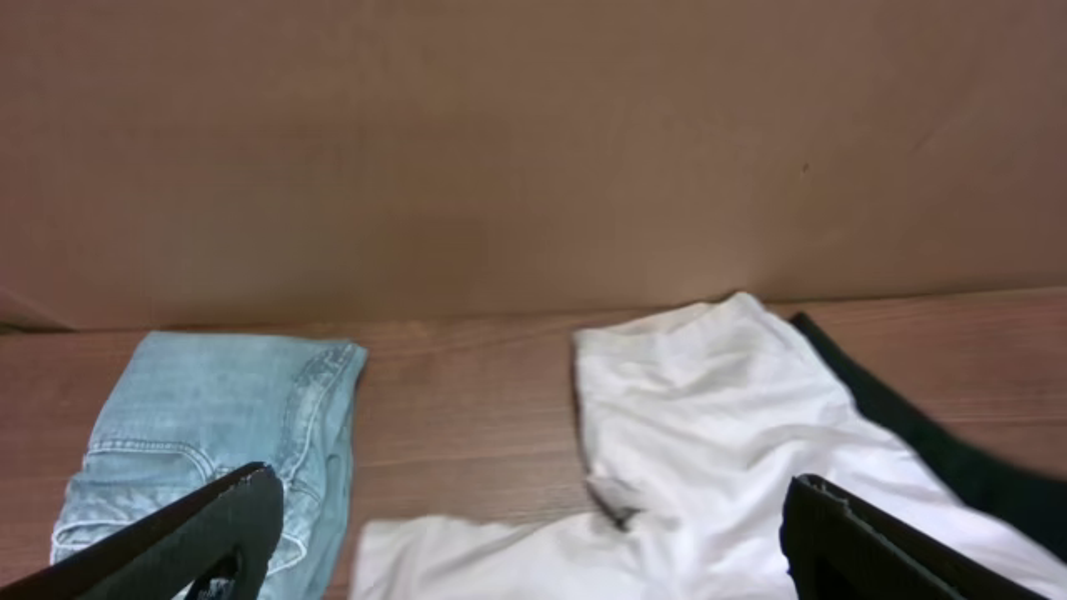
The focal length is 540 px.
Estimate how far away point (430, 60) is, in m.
0.326
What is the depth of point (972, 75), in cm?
38.4
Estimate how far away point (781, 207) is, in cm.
50.1
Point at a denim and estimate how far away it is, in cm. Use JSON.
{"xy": [227, 400], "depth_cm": 50.1}
